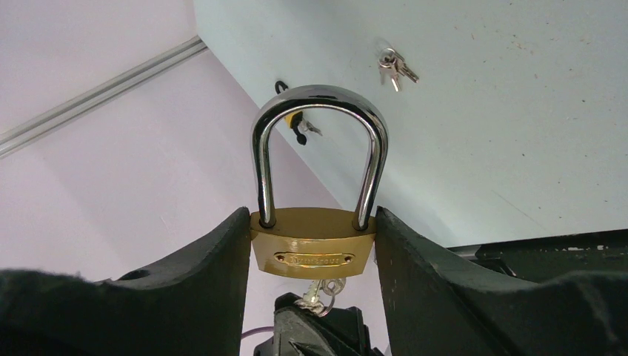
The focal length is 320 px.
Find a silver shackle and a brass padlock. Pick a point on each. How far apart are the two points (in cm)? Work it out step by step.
Silver shackle: pixel (323, 96), depth ≈ 11.0 cm
Brass padlock: pixel (312, 241), depth ≈ 13.9 cm
Gap in the image plane ≈ 5.6 cm
Depth gap = 13.9 − 11.0 = 2.9 cm
Distance = √(gap in the image plane² + depth gap²) = √(5.6² + 2.9²) = 6.3 cm
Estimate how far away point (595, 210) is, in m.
0.291
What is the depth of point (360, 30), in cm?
37.5
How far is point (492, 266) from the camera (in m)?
0.445
